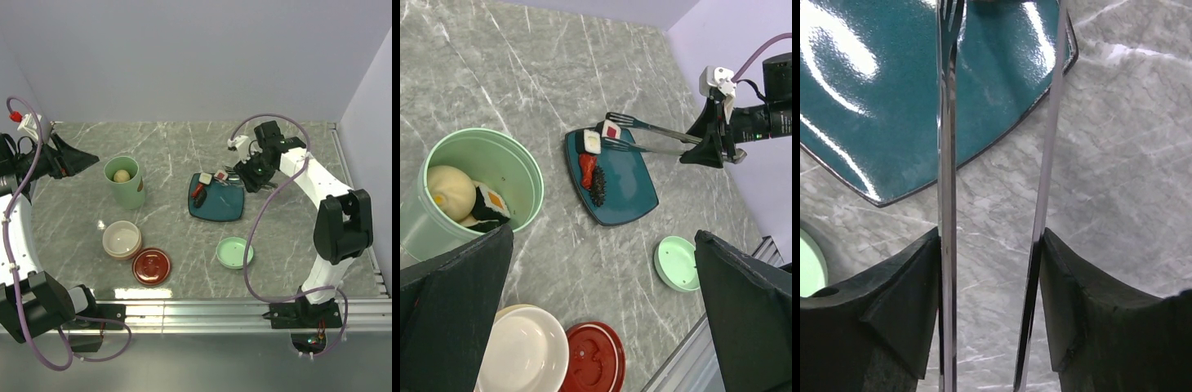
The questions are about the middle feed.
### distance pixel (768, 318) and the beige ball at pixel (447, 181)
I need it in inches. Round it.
12 in

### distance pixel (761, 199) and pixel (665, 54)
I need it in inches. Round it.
20 in

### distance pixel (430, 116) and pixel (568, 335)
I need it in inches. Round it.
14 in

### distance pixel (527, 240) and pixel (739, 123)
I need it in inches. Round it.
15 in

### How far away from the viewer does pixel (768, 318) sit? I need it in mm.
75 mm

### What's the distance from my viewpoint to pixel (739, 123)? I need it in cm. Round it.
49 cm

